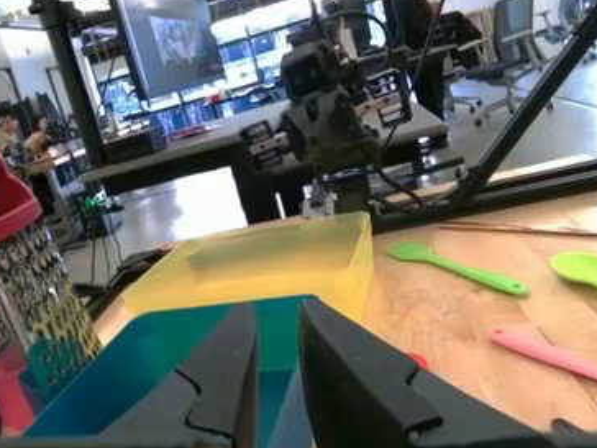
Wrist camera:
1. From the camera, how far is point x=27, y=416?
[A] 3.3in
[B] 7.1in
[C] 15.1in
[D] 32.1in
[C]
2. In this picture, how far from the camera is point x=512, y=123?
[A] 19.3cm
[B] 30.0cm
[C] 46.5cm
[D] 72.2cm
[D]
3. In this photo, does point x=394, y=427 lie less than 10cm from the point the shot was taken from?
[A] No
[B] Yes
[B]
